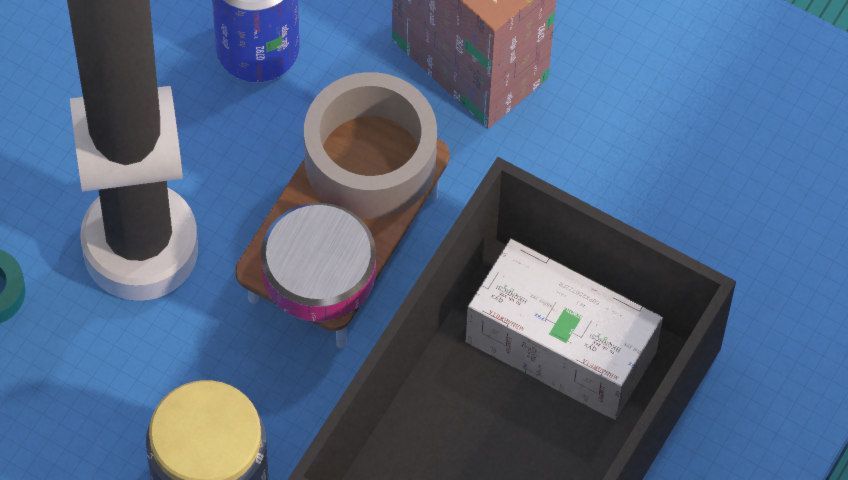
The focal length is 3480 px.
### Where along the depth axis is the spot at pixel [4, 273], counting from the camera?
The depth is 2.64 m.

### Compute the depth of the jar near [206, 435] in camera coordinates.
About 2.48 m from the camera.

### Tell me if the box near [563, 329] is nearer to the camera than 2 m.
No.

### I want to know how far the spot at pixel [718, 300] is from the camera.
About 2.52 m from the camera.

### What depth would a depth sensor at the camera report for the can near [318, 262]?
Estimated at 2.55 m.

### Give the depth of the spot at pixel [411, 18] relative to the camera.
The spot at pixel [411, 18] sits about 2.69 m away.

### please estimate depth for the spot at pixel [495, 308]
Depth: 2.57 m.

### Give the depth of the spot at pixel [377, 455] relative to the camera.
I'd say 2.59 m.

